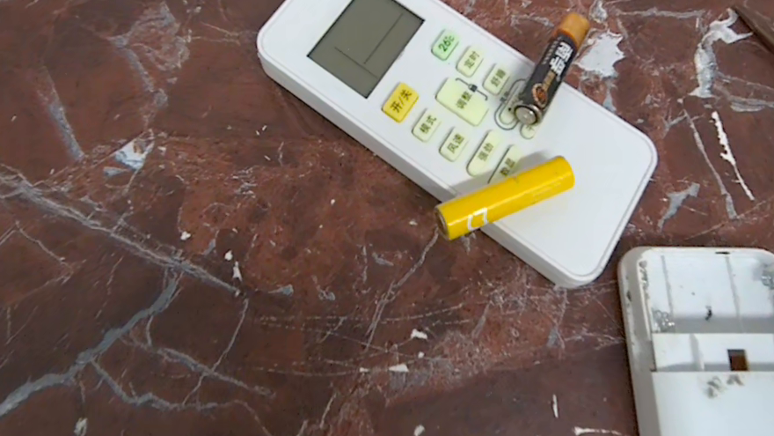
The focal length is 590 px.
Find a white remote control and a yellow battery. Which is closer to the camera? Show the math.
White remote control: at (401, 72), depth ≈ 19.9 cm
Yellow battery: at (507, 196), depth ≈ 17.6 cm
Comparison: 17.6 < 19.9
Answer: yellow battery
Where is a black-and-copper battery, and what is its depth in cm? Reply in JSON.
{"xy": [559, 54], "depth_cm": 19.3}
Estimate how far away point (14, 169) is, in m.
0.197
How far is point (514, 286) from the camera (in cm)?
19.4
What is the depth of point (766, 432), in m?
0.166
